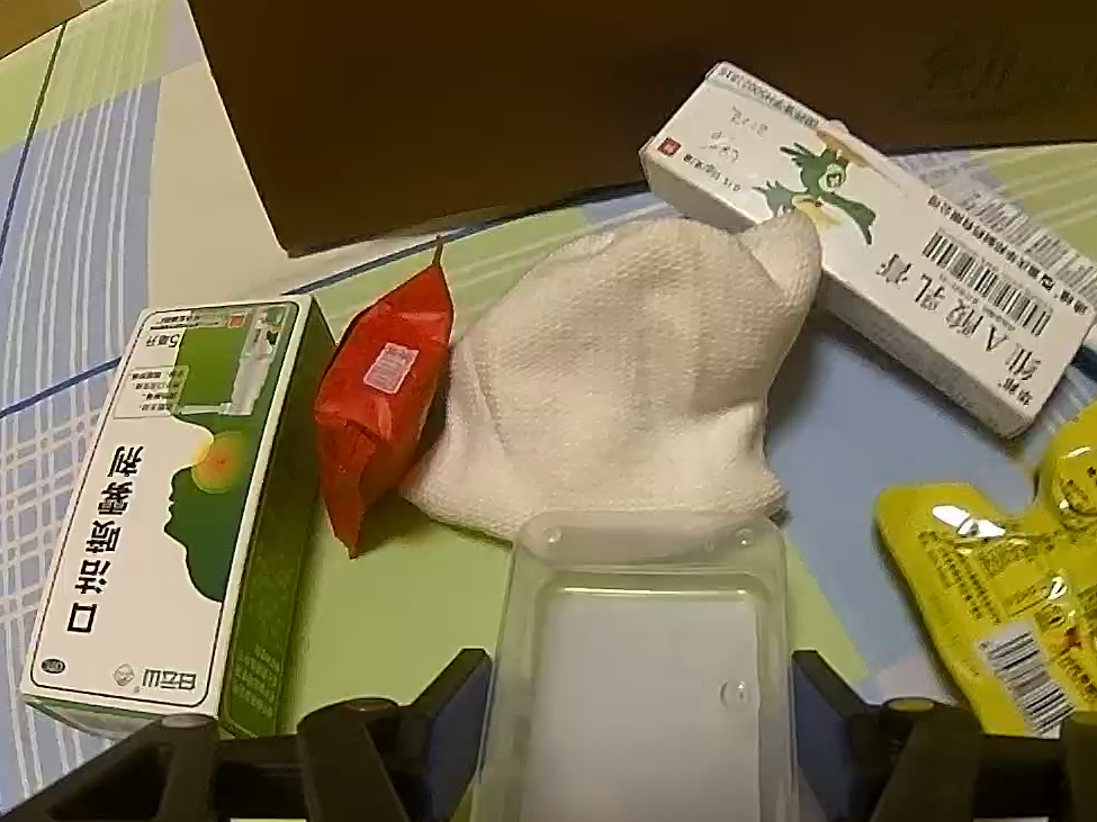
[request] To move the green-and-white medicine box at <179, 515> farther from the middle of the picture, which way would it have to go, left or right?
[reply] left
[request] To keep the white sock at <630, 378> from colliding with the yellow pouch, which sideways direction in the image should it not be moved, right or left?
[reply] right
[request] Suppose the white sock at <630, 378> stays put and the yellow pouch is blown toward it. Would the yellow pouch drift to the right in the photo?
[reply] no
